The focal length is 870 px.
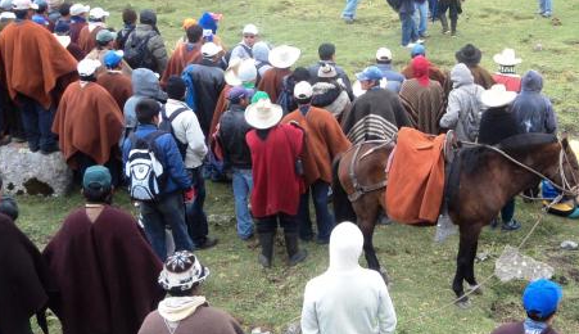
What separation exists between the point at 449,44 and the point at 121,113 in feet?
29.7

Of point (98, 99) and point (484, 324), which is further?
point (98, 99)

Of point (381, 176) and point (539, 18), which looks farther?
point (539, 18)

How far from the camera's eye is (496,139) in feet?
31.0

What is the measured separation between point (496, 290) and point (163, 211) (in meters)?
3.77

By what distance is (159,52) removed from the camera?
45.0 feet

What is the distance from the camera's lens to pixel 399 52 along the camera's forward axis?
18213mm

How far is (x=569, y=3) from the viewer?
20.9 metres

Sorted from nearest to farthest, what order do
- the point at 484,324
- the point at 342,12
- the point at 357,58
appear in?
1. the point at 484,324
2. the point at 357,58
3. the point at 342,12

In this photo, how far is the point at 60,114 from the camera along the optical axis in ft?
38.0

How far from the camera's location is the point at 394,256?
33.9 feet

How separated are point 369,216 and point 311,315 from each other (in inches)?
153

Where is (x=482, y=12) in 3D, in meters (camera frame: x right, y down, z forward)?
(4.66, -3.76, 20.58)

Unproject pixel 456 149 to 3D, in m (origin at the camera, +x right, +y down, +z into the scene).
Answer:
(1.77, -0.18, 9.09)

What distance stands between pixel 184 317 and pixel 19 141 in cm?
859

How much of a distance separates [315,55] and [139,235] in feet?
36.9

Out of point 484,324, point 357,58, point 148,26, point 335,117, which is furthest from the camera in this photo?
point 357,58

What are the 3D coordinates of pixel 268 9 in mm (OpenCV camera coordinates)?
(-497, -3965, 22028)

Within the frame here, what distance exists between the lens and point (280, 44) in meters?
19.1

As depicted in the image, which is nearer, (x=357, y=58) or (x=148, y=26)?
(x=148, y=26)

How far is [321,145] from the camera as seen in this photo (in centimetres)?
1024

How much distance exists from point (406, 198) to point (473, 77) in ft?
9.57

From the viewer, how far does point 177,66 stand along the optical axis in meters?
13.2
